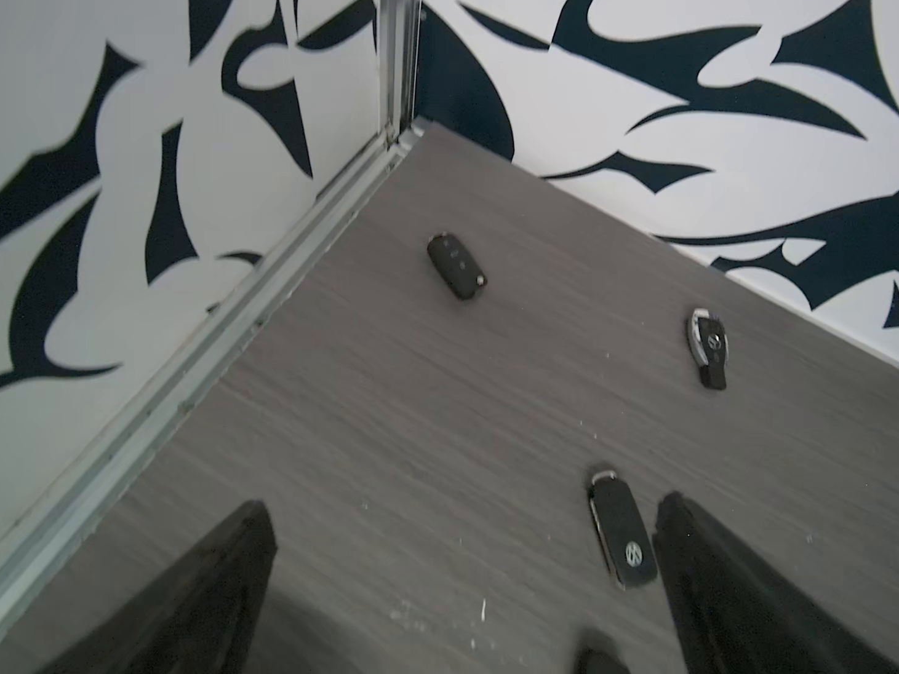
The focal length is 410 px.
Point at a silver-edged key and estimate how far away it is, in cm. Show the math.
Position in the image: (707, 348)
Edge pixels: (700, 308), (718, 390)
Size in the image = √((718 − 700)² + (390 − 308)²) = 84 px
Physical size ≈ 7.8 cm
Depth = focal length × physical size ÷ size in the image = 410 × 7.8 ÷ 84 = 38.1 cm
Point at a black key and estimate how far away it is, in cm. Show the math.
Position in the image: (455, 265)
Edge pixels: (435, 235), (477, 294)
Size in the image = √((477 − 435)² + (294 − 235)²) = 72 px
Physical size ≈ 6.8 cm
Depth = focal length × physical size ÷ size in the image = 410 × 6.8 ÷ 72 = 38.7 cm
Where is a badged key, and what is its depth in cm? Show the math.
Position in the image: (623, 536)
Edge pixels: (596, 535), (642, 520)
Size in the image = √((642 − 596)² + (535 − 520)²) = 48 px
Physical size ≈ 3.7 cm
Depth = focal length × physical size ÷ size in the image = 410 × 3.7 ÷ 48 = 31.6 cm
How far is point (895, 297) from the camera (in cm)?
43.0
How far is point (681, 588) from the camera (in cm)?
8.9
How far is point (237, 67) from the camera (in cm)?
29.8
